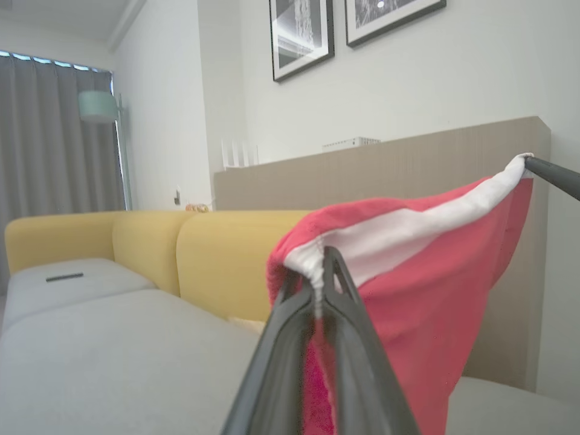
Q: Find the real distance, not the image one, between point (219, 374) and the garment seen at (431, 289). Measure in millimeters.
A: 611mm.
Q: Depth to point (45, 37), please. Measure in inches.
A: 113.7in.
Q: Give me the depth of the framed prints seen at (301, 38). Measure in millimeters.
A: 1479mm.
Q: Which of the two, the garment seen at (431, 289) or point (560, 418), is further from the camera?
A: Point (560, 418).
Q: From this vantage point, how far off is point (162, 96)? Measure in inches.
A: 87.7in.
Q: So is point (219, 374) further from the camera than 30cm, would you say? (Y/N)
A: Y.
